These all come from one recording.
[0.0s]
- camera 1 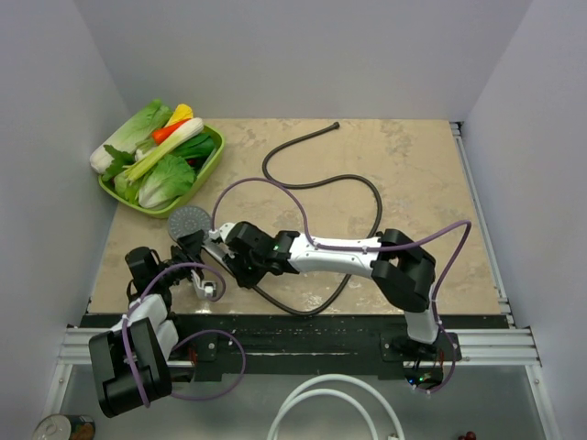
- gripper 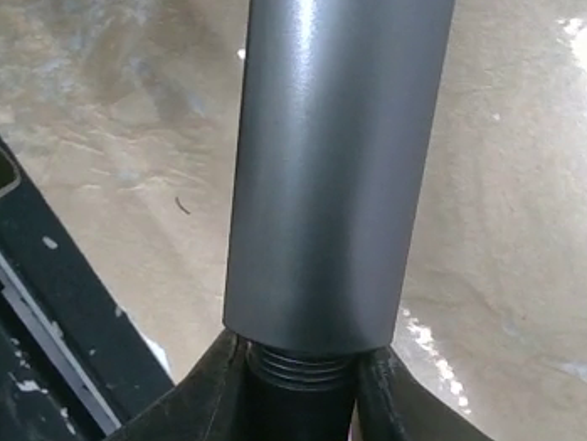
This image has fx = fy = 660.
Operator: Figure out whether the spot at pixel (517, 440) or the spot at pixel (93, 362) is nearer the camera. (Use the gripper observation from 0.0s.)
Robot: The spot at pixel (517, 440)
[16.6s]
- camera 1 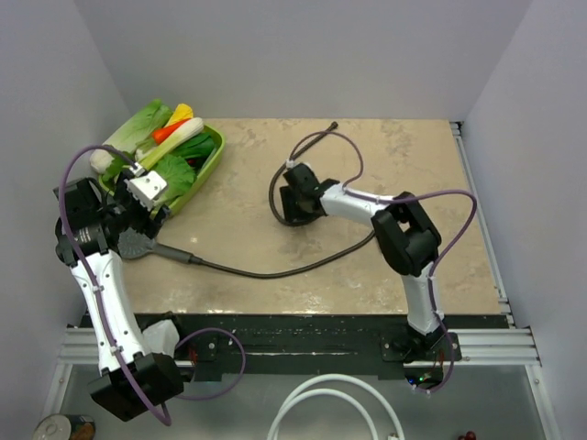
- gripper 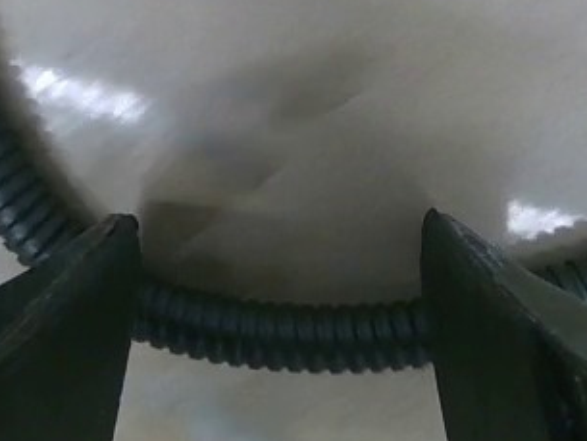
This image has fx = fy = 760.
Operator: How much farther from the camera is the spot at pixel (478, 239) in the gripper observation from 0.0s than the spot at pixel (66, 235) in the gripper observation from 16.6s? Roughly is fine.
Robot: 29 millimetres
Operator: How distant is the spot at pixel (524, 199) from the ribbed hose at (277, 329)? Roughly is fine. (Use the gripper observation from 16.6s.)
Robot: 55 millimetres
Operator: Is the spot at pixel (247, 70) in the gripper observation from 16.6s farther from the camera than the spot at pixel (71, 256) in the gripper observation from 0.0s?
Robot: No
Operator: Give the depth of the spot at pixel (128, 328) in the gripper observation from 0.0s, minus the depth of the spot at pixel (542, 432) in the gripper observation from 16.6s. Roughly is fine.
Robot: 140 millimetres
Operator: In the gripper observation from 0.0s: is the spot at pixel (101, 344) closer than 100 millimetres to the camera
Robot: No
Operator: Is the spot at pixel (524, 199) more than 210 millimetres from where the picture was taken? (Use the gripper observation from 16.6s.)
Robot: No
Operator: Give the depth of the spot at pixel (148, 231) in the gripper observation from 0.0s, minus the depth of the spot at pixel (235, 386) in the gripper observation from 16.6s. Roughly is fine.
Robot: 36 millimetres
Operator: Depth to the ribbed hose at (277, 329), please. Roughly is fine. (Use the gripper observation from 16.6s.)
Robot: 157 millimetres
